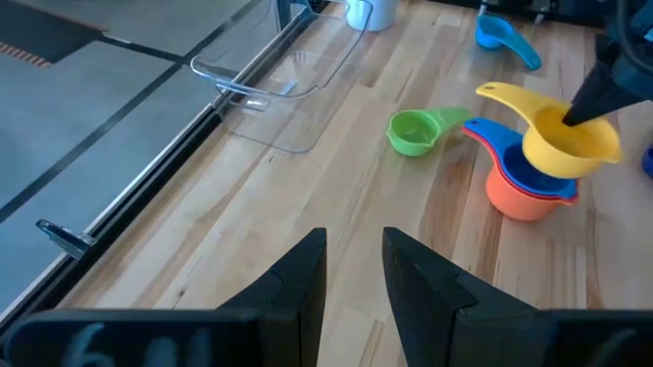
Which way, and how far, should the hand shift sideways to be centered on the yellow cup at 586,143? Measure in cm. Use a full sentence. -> With respect to the gripper tips, the lateral displacement of the yellow cup at 586,143 is 23.8 cm to the right.
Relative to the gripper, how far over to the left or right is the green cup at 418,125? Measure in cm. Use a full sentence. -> The left-right offset of the green cup at 418,125 with respect to the end effector is 11.3 cm to the right.
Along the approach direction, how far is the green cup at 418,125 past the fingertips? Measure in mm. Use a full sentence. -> The approach depth from the fingertips to the green cup at 418,125 is about 359 mm.
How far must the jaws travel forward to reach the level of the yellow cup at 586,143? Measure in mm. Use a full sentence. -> Counting only the direction the gripper points, the yellow cup at 586,143 is ahead of the jaw tips by 215 mm.
